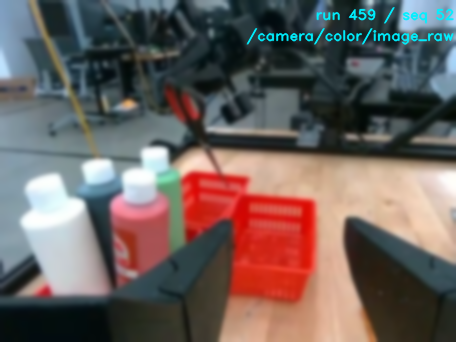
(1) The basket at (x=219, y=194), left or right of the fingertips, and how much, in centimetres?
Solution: left 7.6
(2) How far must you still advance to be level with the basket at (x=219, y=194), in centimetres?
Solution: 38.1
